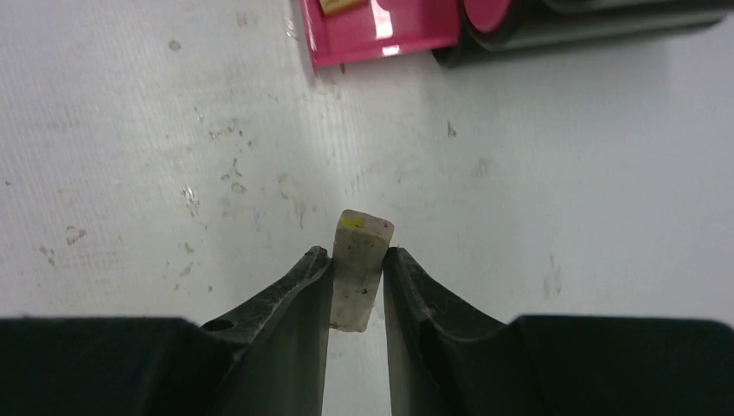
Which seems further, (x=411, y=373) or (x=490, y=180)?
(x=490, y=180)

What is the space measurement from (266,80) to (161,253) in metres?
0.141

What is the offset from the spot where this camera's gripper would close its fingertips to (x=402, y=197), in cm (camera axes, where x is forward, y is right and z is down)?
(13.5, 3.2, -2.6)

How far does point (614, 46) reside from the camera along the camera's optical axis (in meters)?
0.292

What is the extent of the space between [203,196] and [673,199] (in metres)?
0.388

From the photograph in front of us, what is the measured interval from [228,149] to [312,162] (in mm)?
58

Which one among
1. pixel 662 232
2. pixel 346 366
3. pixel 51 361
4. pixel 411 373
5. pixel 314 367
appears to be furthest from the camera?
pixel 662 232

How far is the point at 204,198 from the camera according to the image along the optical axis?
0.856 ft

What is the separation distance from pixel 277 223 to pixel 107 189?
11.4cm

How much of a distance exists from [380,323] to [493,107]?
189mm

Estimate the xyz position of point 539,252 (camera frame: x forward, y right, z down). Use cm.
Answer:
(31.1, 14.6, 3.8)

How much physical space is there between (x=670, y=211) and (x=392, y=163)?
255mm

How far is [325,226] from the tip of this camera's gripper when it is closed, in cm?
13.1

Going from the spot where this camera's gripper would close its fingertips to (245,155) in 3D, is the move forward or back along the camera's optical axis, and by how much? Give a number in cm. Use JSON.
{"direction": "forward", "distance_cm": 11.1}

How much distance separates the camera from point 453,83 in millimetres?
276

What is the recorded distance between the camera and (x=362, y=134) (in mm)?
271

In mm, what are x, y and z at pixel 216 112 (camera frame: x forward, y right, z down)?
(253, -100, -64)

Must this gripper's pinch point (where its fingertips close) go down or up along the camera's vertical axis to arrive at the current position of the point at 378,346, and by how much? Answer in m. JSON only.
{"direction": "down", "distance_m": 0.093}

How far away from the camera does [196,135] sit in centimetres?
25.3

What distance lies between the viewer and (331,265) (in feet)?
0.441

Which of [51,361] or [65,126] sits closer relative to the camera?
[51,361]

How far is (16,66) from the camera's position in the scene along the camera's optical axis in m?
0.230

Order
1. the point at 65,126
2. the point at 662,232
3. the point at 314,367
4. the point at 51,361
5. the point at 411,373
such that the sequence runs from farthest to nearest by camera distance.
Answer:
1. the point at 662,232
2. the point at 65,126
3. the point at 314,367
4. the point at 411,373
5. the point at 51,361

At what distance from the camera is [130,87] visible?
242mm

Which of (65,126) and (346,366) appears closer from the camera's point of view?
(65,126)

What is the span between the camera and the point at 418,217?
11.38 inches

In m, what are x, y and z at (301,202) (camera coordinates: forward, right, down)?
(0.272, -0.045, -0.004)
